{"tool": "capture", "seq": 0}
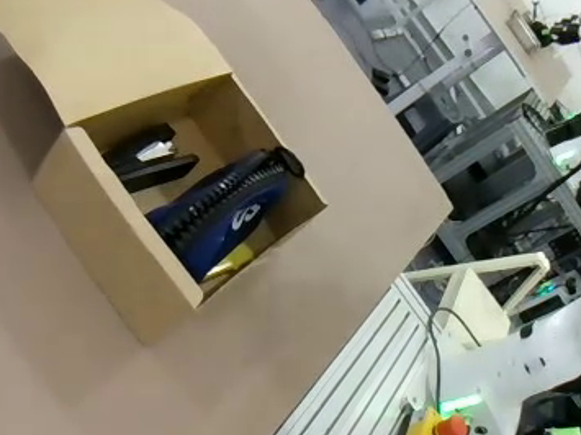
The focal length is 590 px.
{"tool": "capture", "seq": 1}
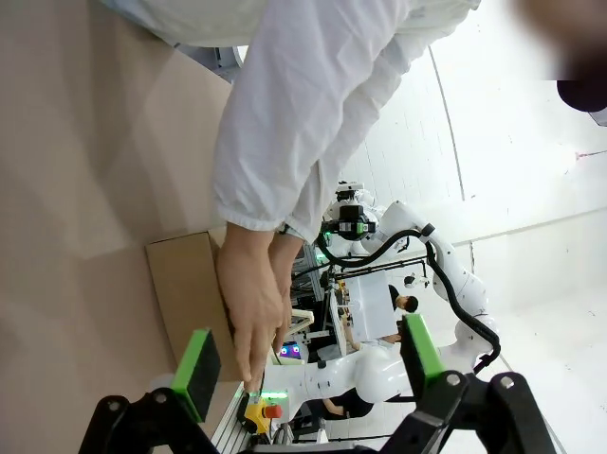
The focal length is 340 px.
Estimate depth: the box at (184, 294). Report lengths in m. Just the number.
0.36
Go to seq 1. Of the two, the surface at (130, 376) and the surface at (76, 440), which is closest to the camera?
surface at (76, 440)
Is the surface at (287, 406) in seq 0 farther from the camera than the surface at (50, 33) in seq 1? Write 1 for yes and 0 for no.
1
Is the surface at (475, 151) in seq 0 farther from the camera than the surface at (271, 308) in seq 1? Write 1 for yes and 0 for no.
1
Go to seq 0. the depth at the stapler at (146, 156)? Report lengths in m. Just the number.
0.58
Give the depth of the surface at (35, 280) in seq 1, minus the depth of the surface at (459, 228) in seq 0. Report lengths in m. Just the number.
-2.43
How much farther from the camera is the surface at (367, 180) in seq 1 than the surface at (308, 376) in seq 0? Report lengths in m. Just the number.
3.58
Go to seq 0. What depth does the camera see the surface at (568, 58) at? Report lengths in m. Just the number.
3.32
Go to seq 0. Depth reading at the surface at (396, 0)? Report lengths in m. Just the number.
3.93
